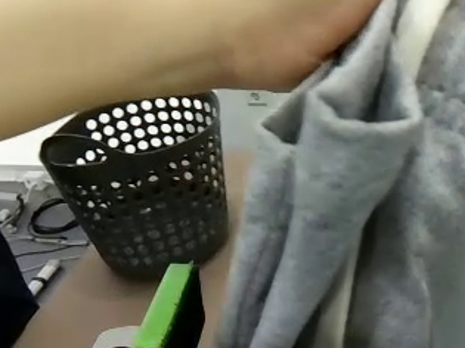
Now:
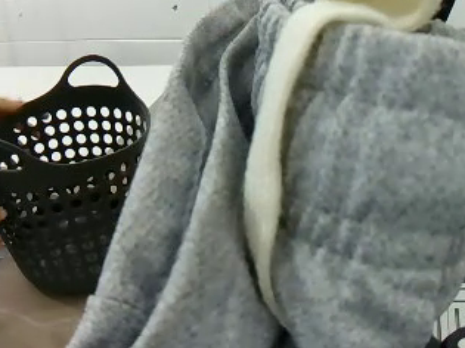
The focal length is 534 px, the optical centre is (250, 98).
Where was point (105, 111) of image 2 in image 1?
[174, 101]
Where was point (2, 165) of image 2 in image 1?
[79, 161]
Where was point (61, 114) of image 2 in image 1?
[131, 108]
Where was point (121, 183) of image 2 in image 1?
[196, 169]
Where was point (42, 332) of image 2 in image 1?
[130, 316]
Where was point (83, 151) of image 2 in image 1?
[155, 141]
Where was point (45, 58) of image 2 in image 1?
hidden
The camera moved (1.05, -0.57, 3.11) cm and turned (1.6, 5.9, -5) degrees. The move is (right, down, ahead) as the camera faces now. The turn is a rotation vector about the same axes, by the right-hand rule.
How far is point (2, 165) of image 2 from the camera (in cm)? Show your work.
In image 1: (79, 161)
Lens distortion: too large to triangulate
Depth by eye ≈ 58.4 cm
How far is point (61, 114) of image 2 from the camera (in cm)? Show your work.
In image 1: (131, 108)
Lens distortion: too large to triangulate
Depth by eye ≈ 77.9 cm
